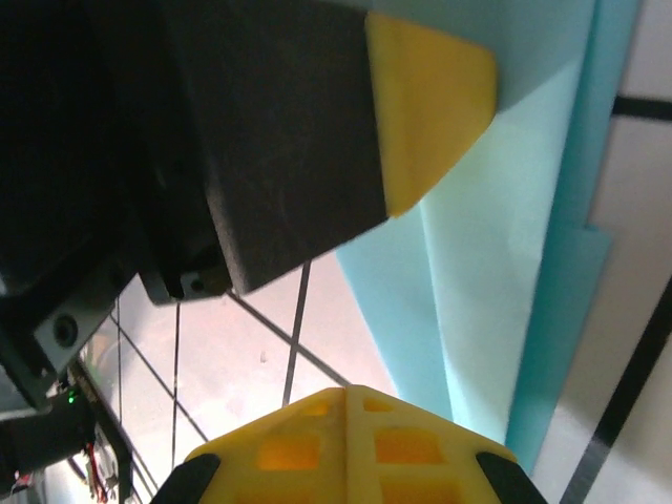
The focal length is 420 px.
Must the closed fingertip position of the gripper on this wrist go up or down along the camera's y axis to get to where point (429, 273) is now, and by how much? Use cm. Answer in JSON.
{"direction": "up", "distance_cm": 3.0}

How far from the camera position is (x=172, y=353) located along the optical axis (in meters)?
0.254

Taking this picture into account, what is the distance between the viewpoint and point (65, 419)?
379mm

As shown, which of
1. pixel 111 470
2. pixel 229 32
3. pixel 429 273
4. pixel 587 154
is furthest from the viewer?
pixel 111 470

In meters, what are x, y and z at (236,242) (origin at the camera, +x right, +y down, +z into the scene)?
(-0.018, -0.003, 0.077)

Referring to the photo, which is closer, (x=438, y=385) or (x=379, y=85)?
(x=379, y=85)

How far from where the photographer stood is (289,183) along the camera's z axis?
0.074m

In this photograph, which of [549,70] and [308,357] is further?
[308,357]

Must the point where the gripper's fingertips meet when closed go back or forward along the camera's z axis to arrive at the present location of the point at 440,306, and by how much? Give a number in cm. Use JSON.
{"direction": "forward", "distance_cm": 2.1}

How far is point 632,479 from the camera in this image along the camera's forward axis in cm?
8.7

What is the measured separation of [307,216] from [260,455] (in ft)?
0.138

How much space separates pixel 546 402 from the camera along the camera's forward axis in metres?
0.097

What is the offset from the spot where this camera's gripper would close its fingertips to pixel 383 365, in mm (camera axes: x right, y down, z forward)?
(13, 1, 39)

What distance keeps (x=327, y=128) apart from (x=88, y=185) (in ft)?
0.139

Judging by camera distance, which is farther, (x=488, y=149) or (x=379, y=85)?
(x=488, y=149)

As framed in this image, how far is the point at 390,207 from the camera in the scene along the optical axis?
0.257 feet

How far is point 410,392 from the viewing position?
0.414ft

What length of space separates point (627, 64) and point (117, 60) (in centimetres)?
9.2

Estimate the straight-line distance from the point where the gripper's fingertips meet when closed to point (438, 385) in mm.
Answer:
38

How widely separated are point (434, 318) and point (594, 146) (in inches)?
2.26

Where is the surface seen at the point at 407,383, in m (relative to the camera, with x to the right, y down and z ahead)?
(0.022, 0.039, 0.126)

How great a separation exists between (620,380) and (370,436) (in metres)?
0.056

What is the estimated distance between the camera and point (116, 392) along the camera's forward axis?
358 mm

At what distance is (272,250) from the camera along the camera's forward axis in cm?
7.9

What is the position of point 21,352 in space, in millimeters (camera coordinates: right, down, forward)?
(-49, 15, 63)

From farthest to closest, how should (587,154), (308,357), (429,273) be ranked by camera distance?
(308,357), (429,273), (587,154)
